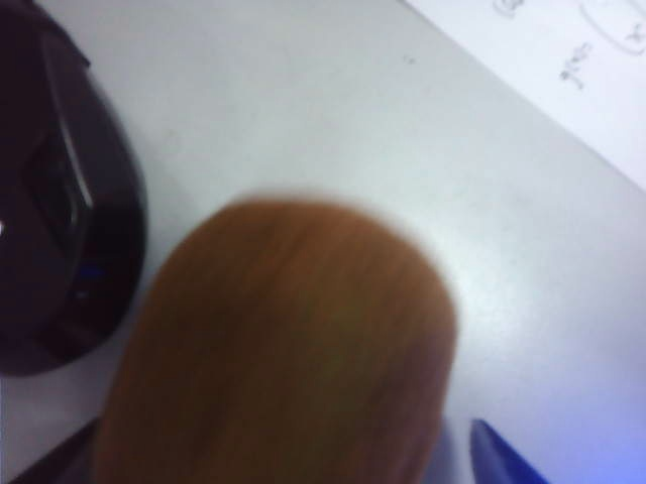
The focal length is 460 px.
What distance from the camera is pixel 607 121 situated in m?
0.126

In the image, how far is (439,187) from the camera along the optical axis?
11.9 cm

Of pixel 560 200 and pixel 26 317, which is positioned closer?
pixel 26 317

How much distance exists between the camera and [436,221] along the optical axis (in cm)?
11.8

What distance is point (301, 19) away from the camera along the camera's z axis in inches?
4.91

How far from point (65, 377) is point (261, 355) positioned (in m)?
0.045

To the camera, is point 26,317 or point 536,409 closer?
point 26,317

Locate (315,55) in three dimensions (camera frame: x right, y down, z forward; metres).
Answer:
(-0.004, -0.050, 0.123)

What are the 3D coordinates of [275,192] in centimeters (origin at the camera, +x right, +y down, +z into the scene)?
(-1.4, -1.3, 11.6)

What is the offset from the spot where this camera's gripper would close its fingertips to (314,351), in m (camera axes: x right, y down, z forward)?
(0.005, -0.012, 0.015)

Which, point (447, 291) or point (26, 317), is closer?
point (26, 317)

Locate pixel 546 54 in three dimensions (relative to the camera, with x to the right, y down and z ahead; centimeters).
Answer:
(6.0, -5.2, 12.8)

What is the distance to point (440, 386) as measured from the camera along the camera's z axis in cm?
11.1

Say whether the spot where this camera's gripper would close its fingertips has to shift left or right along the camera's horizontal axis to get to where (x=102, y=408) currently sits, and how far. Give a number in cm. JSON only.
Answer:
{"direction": "left", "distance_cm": 4.3}

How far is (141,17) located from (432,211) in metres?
0.092

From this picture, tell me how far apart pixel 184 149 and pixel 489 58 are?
0.086 meters

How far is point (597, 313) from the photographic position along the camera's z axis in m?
0.117

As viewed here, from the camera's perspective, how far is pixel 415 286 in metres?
0.117

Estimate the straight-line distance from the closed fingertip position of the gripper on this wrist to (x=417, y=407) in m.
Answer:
0.036

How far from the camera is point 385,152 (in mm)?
120

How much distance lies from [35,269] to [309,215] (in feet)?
0.202

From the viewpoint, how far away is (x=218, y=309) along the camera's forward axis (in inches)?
4.38

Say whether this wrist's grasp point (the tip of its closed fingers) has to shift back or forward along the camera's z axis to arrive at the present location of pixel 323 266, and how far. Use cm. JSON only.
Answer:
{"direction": "forward", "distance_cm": 2.3}

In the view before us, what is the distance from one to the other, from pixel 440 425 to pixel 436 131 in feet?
0.243

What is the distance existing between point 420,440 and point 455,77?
95 mm
